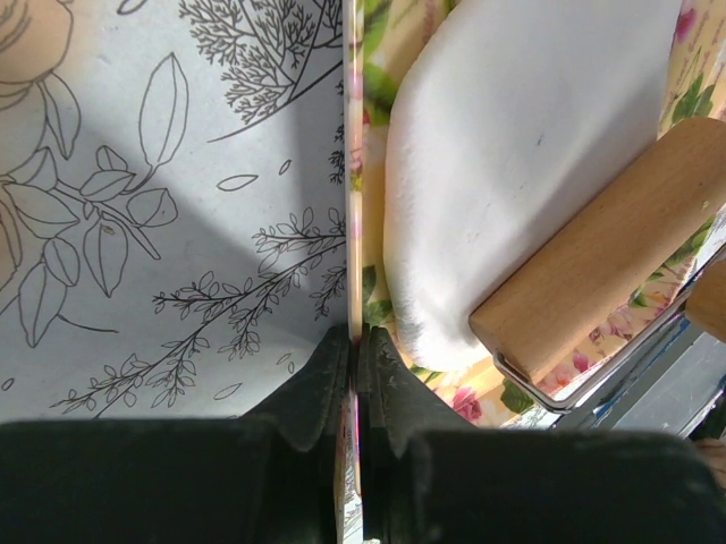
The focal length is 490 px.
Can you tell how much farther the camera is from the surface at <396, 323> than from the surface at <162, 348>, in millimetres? Approximately 37 mm.
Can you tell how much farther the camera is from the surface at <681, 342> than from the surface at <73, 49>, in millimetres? Approximately 319 mm.
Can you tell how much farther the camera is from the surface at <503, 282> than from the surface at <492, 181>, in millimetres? Approximately 33 mm.
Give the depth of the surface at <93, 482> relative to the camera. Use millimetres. Approximately 31 mm.
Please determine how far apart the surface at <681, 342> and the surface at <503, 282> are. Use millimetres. Approximately 318 mm.
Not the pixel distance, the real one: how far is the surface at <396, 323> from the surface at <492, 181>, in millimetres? Approximately 52 mm.
